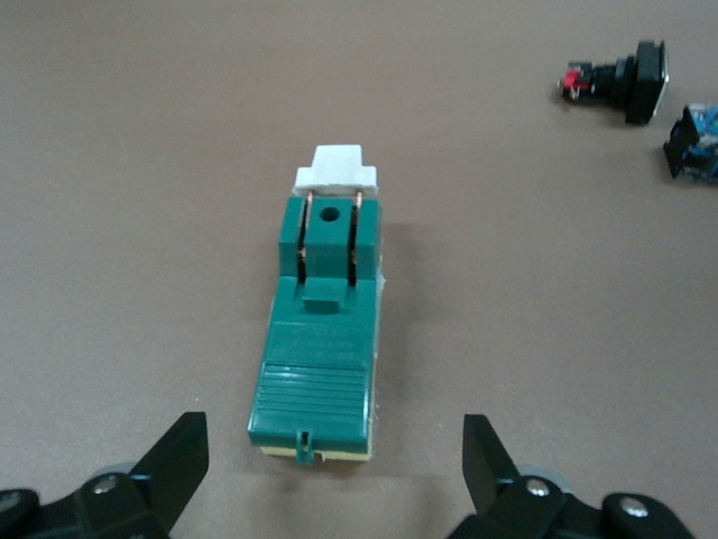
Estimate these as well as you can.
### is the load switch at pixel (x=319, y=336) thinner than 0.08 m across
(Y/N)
Y

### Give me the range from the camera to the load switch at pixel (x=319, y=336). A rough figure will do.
Roughly 0.17 m from the viewpoint.

